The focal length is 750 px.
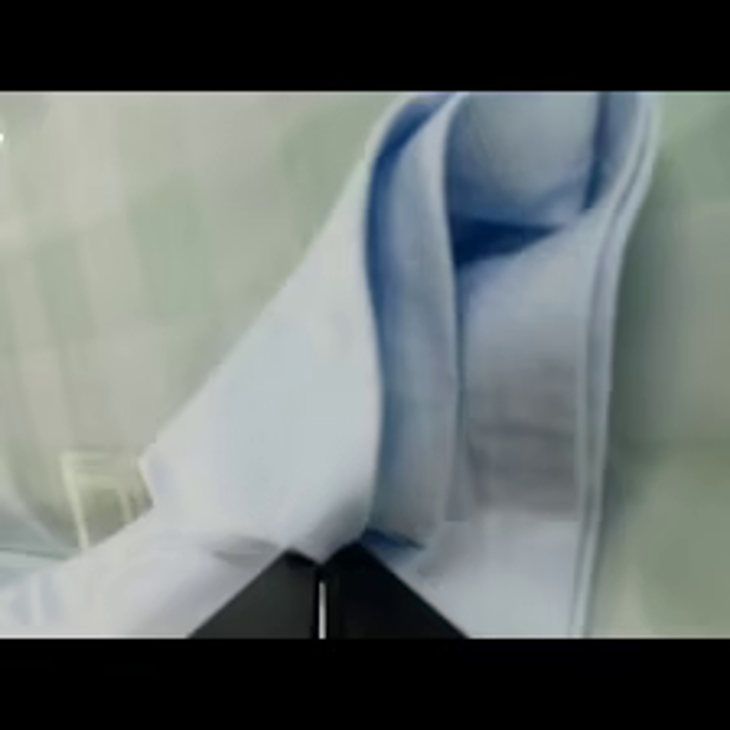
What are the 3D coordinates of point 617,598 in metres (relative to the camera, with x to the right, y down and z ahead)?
(0.058, 0.037, 0.145)

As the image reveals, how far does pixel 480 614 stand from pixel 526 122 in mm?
105

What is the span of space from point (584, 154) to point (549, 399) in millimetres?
45

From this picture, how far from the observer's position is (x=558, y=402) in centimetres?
14.4

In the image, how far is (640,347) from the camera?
0.130m

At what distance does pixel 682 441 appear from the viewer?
0.128 metres

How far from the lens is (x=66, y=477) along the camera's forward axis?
315mm

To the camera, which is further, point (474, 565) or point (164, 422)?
point (164, 422)

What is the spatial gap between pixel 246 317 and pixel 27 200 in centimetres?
13.0

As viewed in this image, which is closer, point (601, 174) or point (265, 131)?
point (601, 174)

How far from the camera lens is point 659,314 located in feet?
0.412

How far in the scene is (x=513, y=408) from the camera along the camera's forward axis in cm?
15.1

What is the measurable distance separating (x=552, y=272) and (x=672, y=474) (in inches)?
1.65

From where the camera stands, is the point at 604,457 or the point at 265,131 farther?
the point at 265,131

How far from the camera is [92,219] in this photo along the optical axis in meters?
0.252

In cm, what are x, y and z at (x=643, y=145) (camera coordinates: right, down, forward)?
(5.4, -4.3, 12.3)

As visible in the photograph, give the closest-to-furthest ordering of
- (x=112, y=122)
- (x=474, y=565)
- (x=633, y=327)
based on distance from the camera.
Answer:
(x=633, y=327)
(x=474, y=565)
(x=112, y=122)

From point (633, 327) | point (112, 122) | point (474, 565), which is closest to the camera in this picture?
point (633, 327)

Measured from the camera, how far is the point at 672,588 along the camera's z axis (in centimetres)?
13.6

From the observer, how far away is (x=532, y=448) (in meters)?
0.152

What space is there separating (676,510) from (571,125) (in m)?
0.070

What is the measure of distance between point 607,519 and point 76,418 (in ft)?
0.708

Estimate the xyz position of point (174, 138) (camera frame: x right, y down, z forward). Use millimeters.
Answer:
(-40, -75, 209)
